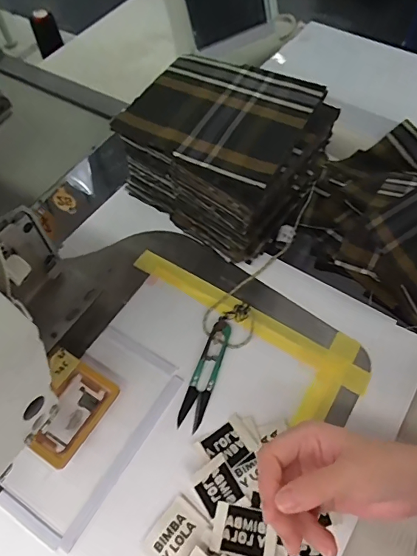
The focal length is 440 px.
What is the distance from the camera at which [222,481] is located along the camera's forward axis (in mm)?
358

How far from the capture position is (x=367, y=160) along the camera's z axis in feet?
1.84

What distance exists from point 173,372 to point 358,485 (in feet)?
0.63

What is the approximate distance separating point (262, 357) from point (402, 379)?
131 mm

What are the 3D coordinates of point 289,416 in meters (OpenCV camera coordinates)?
(0.073, 0.124, 0.389)

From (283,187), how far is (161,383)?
22.1 cm

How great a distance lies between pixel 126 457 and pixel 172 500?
0.176 ft

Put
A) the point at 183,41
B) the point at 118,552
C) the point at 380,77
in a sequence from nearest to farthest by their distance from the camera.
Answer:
the point at 118,552, the point at 183,41, the point at 380,77

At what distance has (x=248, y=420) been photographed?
384 millimetres

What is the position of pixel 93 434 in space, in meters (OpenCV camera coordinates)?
(-0.100, 0.135, 0.378)

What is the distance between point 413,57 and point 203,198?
1.503 ft

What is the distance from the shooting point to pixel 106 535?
34.3 cm

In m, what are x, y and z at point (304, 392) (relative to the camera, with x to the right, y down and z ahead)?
(0.088, 0.104, 0.399)

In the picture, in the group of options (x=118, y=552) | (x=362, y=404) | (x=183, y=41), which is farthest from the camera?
(x=183, y=41)

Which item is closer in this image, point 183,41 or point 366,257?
point 366,257

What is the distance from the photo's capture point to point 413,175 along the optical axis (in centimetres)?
51.8

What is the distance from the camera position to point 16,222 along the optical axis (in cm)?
37.8

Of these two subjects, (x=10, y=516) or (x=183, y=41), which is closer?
(x=10, y=516)

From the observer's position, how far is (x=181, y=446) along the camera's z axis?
377 millimetres

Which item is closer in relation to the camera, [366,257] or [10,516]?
[10,516]

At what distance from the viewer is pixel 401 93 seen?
2.470 ft

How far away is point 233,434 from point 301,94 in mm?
329

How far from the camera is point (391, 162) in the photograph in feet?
1.80
